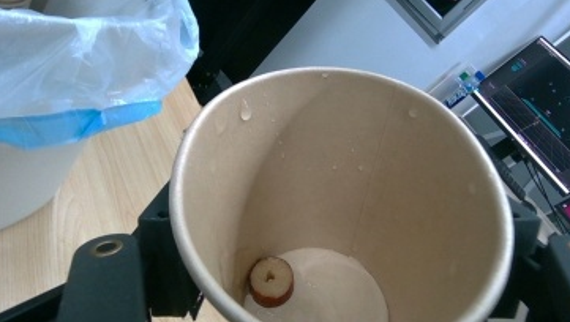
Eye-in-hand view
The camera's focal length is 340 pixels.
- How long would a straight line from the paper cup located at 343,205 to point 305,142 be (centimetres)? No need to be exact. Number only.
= 4
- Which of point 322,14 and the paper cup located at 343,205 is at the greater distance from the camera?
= point 322,14
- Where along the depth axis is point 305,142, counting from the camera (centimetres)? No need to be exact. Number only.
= 11
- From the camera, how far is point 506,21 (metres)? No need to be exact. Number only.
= 1.17
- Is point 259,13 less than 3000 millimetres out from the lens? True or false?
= true
